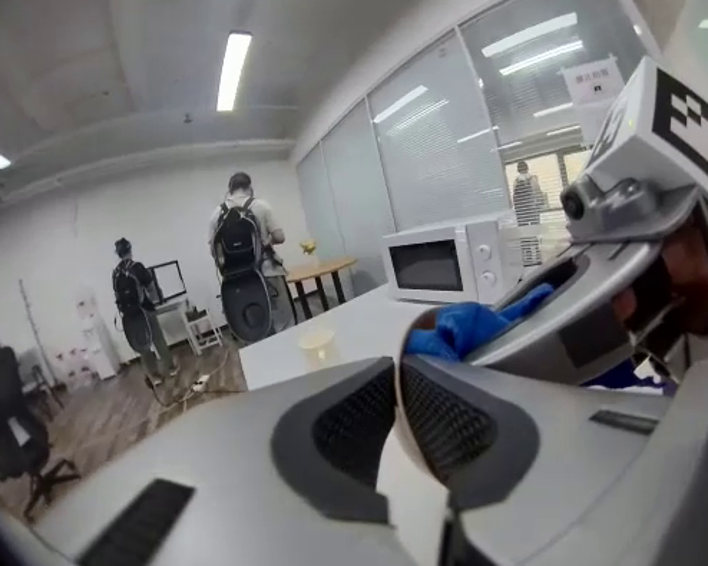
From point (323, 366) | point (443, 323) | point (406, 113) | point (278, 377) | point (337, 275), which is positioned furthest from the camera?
point (337, 275)

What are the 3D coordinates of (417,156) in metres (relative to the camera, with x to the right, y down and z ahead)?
(0.498, -1.018, 1.501)

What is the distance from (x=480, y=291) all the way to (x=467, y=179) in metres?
1.11

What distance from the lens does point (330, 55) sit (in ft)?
6.00

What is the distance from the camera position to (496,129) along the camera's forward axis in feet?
3.09

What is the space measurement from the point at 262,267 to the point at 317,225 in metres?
1.95

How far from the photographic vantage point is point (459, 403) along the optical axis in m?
0.07

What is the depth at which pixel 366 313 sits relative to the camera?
0.79 metres

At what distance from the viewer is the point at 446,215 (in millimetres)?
1491

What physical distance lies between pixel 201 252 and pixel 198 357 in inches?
58.52

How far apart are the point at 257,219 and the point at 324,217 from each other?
164.1 cm

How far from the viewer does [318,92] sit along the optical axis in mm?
2254

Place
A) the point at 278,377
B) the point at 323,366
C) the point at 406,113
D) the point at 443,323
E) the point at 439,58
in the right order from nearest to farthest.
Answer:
the point at 443,323 < the point at 323,366 < the point at 278,377 < the point at 439,58 < the point at 406,113

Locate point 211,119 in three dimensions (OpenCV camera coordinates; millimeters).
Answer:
(-2225, -2289, 2422)

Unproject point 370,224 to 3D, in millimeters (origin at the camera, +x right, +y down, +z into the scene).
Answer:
(173, -638, 2276)

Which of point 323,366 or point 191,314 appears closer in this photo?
point 323,366

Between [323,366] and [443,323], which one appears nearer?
[443,323]

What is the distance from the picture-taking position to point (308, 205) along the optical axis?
342.1 cm

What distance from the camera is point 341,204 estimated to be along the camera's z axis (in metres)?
2.61

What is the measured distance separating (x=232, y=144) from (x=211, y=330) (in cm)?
270.5

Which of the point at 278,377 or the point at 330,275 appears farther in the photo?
the point at 330,275

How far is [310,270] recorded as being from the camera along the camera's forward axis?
211.6 centimetres

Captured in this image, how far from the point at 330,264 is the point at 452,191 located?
1320 mm
